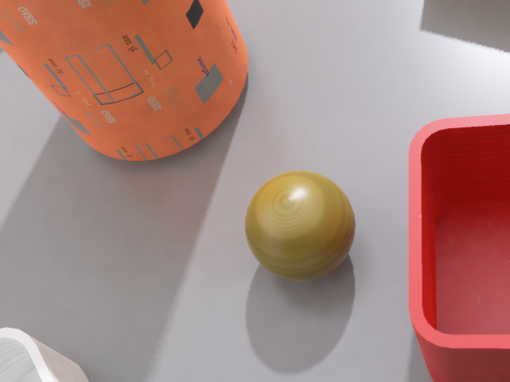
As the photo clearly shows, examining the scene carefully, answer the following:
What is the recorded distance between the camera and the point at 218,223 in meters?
0.33

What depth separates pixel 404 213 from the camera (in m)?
0.31

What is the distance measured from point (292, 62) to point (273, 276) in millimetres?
99

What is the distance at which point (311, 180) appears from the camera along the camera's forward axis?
28.7cm

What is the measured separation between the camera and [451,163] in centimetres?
27.8

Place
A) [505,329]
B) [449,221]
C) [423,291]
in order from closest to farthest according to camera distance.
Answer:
[423,291] → [505,329] → [449,221]

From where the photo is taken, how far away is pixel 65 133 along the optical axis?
0.37 meters

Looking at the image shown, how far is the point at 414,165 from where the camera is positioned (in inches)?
10.05

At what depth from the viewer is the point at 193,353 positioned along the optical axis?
309 mm

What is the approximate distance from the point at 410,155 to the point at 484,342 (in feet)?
0.21

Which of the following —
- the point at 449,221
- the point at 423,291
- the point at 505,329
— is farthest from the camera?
the point at 449,221

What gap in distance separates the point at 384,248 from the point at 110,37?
125 mm

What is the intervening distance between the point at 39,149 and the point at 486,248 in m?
0.20

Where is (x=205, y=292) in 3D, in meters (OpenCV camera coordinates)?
(-0.019, 0.039, 0.319)

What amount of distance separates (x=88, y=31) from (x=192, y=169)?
8.9 centimetres

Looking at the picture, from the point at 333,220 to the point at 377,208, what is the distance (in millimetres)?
39

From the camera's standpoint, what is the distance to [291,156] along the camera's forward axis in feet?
1.10

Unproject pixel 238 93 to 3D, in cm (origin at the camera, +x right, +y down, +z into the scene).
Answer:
(-0.7, -4.1, 34.8)

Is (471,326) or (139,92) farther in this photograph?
(139,92)

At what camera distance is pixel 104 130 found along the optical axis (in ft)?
1.08

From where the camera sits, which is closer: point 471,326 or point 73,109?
point 471,326

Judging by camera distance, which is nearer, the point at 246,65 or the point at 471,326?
the point at 471,326

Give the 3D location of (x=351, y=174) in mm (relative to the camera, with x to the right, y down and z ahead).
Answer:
(38, -6, 325)
